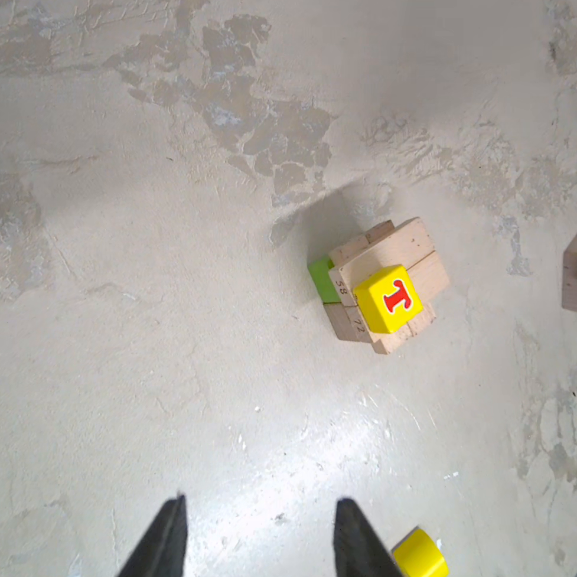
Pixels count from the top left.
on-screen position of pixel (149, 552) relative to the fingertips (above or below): Below.
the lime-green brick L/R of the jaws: Right.
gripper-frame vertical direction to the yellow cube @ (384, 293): Down.
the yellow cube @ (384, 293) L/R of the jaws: Right.
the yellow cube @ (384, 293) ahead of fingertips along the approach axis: 5.4 in.
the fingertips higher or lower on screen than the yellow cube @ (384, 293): Lower.
